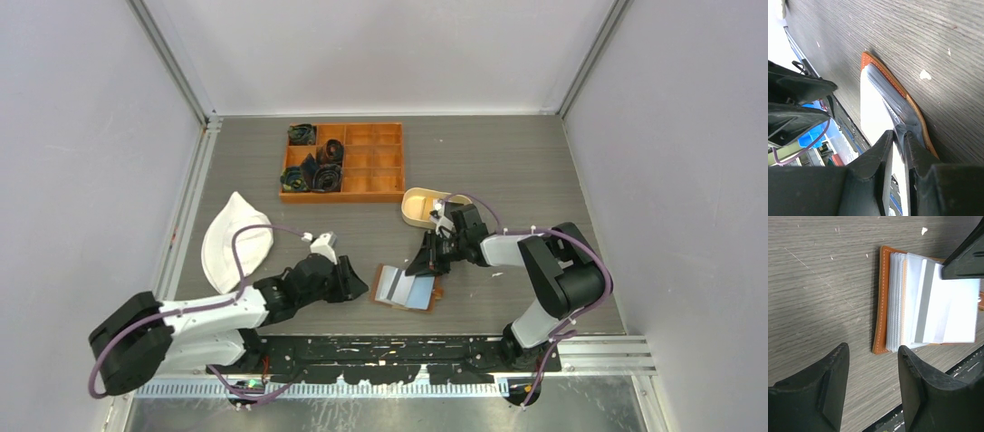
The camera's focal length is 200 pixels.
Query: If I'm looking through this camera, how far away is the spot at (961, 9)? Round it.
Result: About 8cm
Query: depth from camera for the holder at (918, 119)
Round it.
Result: About 14cm
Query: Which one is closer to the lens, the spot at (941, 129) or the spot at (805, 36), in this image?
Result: The spot at (941, 129)
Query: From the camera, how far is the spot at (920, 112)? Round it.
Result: About 14cm
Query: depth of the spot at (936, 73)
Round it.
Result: About 11cm
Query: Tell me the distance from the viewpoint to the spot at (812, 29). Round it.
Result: About 34cm
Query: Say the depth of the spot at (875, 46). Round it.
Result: About 16cm
